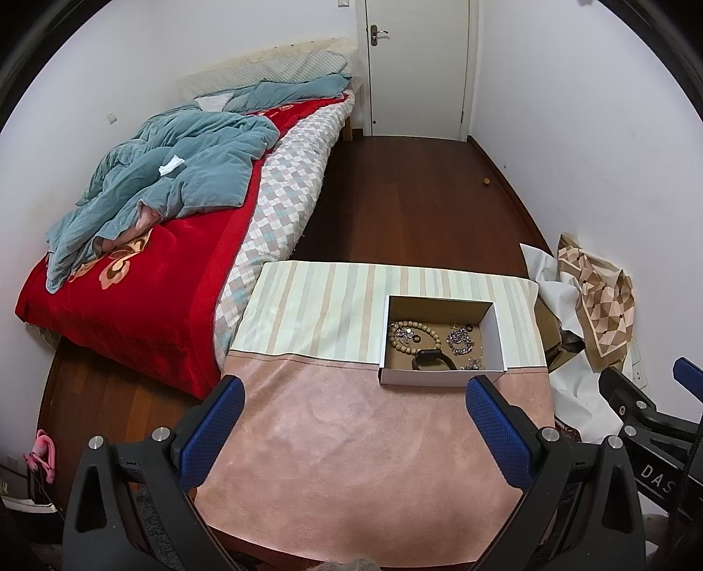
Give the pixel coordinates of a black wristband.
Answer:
[433,358]

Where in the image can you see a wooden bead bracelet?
[394, 341]

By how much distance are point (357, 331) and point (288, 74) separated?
2.06m

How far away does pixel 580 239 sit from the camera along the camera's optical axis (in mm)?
796

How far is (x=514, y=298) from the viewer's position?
0.47 metres

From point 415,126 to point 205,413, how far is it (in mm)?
2449

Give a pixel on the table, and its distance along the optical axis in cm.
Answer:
(351,460), 32.5 cm

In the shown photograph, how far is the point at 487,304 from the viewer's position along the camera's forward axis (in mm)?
389

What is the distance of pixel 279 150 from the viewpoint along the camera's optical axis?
818 mm

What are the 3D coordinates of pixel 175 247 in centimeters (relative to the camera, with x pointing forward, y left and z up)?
(52.3, 41.9, 12.0)

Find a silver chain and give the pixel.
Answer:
[459, 341]

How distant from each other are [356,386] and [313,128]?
107.6 centimetres

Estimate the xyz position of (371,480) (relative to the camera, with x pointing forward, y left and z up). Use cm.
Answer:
(30.6, -2.5, -24.8)

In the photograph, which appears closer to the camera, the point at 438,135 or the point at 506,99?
the point at 506,99

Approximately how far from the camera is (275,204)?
2.124ft

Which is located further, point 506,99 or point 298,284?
point 506,99

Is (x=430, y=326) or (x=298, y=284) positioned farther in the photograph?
(x=298, y=284)

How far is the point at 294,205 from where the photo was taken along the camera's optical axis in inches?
26.29

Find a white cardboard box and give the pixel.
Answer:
[494,333]

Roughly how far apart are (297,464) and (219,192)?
629mm

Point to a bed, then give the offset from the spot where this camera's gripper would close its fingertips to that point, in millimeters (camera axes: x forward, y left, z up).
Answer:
(145,245), offset (438, 572, 180)

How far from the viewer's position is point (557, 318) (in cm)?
68.8

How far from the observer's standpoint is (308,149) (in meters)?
0.86
